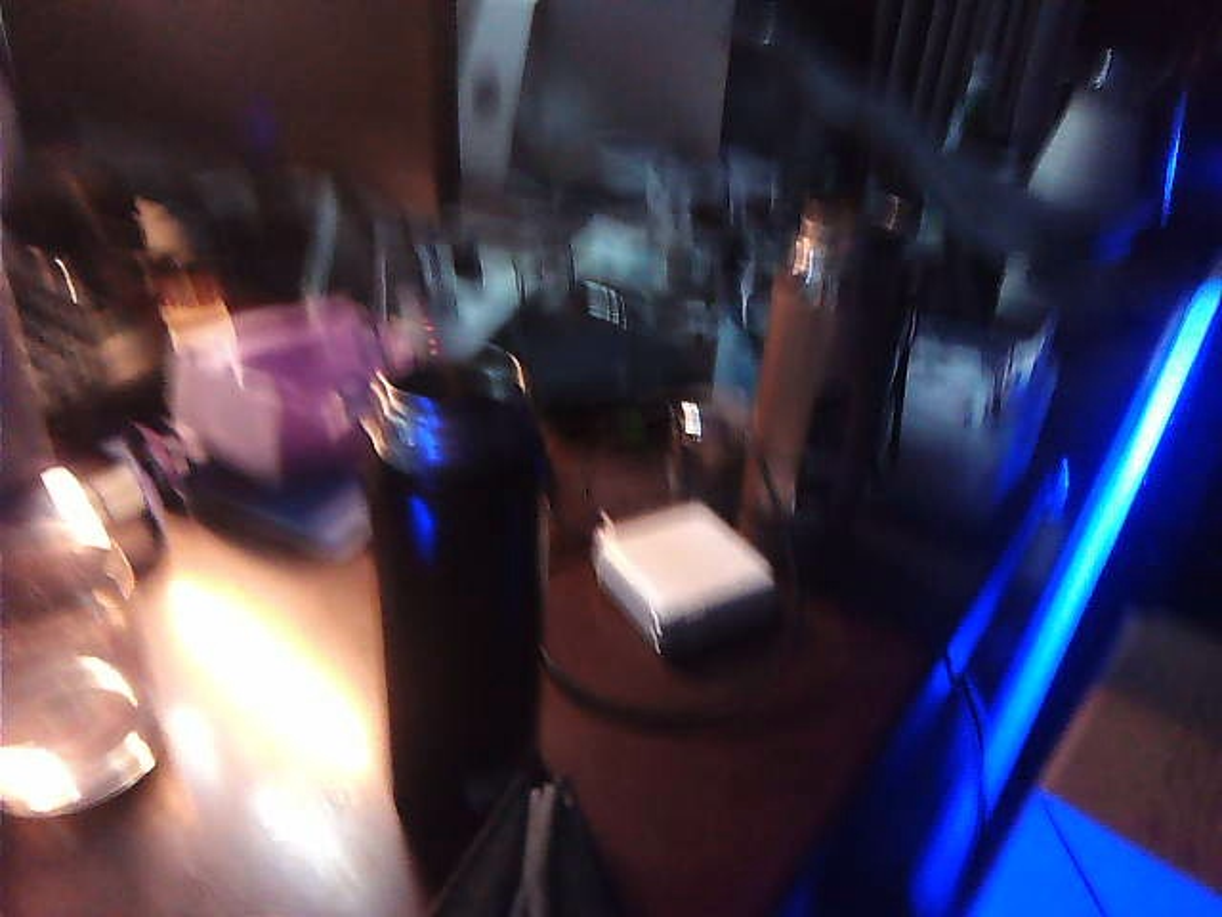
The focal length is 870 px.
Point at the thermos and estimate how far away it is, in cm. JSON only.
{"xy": [457, 591], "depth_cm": 30.5}
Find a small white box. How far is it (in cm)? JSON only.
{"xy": [684, 572], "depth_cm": 48.5}
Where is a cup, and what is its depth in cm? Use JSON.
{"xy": [63, 660], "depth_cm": 34.0}
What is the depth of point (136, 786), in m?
0.375
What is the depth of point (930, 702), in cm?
47.1
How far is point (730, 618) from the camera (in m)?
0.479
